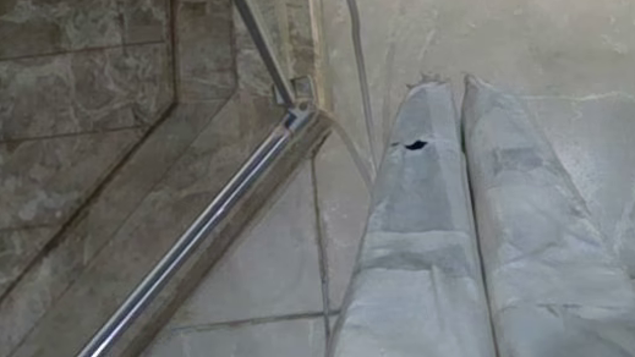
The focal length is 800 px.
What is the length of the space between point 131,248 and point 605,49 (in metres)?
0.452

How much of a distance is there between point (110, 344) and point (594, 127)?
0.447m

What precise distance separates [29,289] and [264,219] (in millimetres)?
201

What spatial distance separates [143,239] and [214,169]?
0.270 ft

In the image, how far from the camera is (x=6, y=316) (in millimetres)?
682

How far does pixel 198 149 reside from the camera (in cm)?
69.8

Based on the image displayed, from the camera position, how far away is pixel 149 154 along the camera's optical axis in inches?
27.81

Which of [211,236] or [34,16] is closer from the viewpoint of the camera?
[211,236]

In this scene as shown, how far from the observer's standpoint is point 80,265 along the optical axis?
0.688 metres

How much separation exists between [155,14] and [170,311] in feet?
0.890

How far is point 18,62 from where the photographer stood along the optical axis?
0.737 meters

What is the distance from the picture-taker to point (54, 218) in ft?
2.287

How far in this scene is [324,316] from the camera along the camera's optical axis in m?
0.679

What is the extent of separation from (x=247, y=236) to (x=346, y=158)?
4.33 inches

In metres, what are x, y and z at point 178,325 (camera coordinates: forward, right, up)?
(0.686, -0.116, -0.123)

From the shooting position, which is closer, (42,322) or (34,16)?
(42,322)

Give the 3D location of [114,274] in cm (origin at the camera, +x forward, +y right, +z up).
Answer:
(67.6, -16.7, -7.9)

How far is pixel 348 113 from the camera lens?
0.713 m

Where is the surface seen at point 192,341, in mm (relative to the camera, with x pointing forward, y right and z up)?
(683, -104, -136)

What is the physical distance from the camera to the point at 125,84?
726 mm
